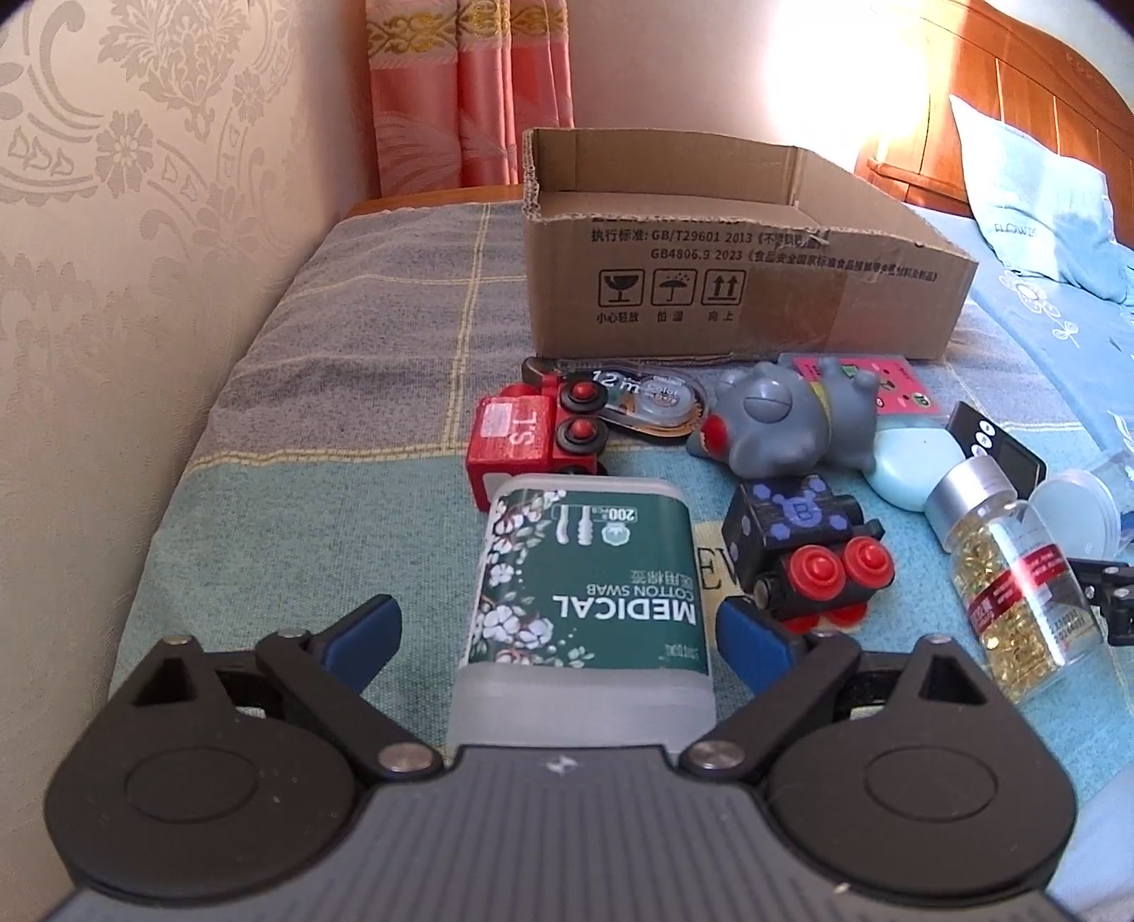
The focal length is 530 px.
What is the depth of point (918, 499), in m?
0.18
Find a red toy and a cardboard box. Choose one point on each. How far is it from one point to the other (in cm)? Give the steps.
Red toy: at (525, 430), depth ≈ 18.9 cm
Cardboard box: at (667, 245), depth ≈ 20.7 cm
Offset in the image plane ≈ 10.0 cm
Depth offset = 20.7 - 18.9 = 1.8 cm
Straight-line distance = sqrt(offset in the image plane^2 + depth offset^2) = sqrt(10.0^2 + 1.8^2) = 10.2 cm
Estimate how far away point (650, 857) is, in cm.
4.3
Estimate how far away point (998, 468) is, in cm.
15.8
